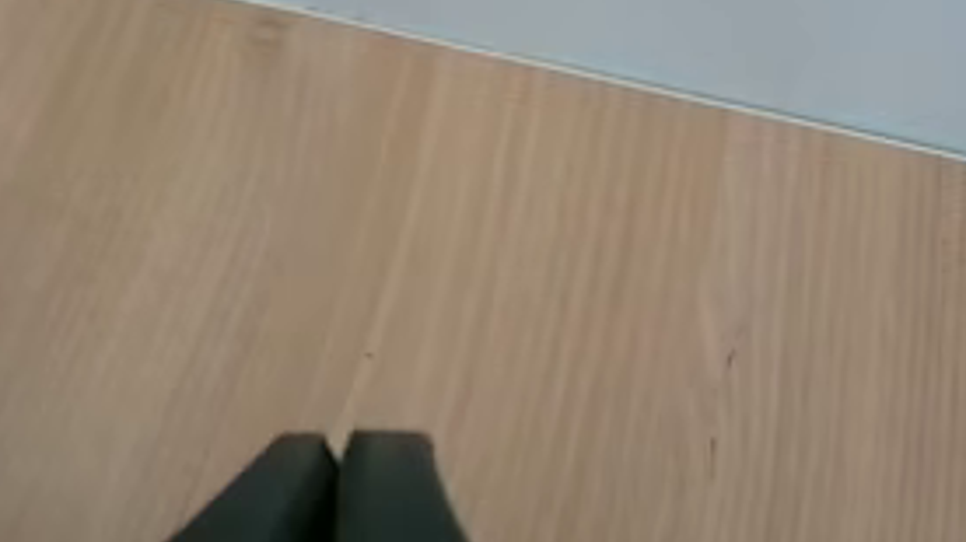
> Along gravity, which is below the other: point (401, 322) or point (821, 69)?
Point (401, 322)
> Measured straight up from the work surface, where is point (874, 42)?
Around 4.1 centimeters
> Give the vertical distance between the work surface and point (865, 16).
Around 5.1 centimeters
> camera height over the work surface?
Around 31.4 centimeters
